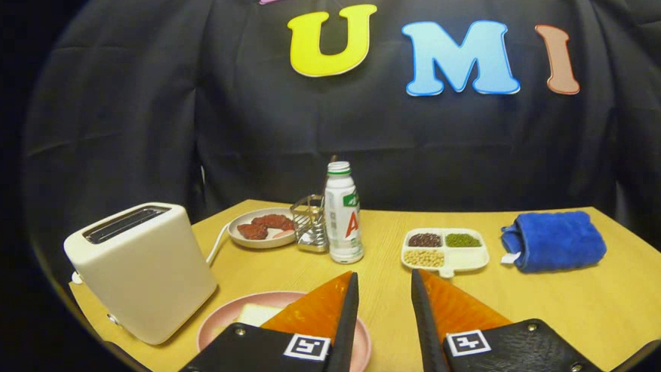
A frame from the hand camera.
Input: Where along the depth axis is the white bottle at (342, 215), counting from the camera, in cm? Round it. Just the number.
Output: 41
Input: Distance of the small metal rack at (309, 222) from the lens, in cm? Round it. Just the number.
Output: 51
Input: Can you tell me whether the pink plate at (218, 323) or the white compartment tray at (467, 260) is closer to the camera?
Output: pink plate
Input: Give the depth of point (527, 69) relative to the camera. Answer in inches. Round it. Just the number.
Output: 19
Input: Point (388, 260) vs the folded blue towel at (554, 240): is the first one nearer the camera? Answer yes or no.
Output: No.
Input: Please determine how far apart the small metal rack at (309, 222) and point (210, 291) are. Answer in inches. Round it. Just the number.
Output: 10
